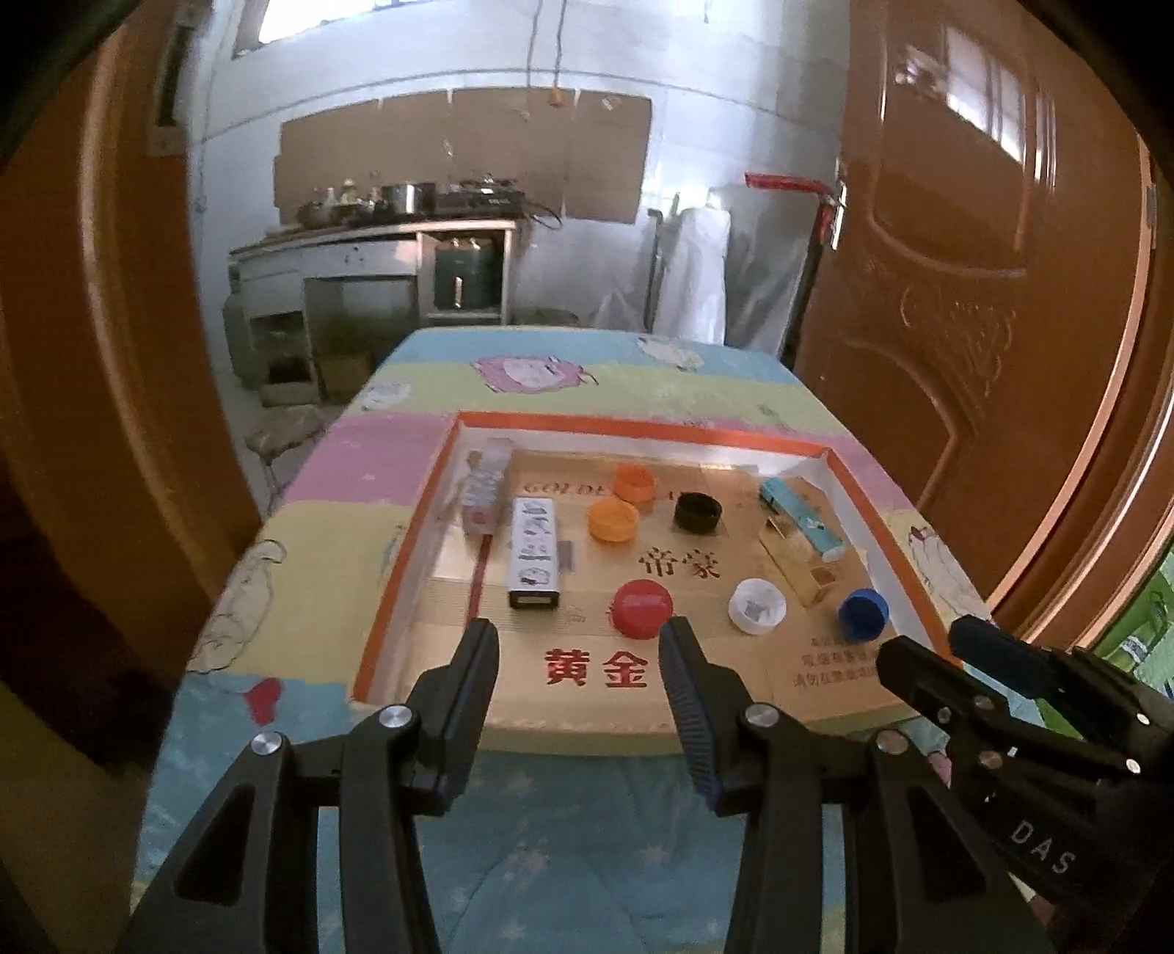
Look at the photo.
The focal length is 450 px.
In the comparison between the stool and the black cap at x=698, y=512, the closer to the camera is the black cap.
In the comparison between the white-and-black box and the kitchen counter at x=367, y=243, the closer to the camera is the white-and-black box.
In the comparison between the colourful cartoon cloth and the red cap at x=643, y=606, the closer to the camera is the colourful cartoon cloth.
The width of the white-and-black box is 0.025 m.
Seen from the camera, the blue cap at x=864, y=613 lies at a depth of 0.211 m.
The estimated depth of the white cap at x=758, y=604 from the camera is 0.225 m.
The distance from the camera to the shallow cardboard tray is 0.214 m.
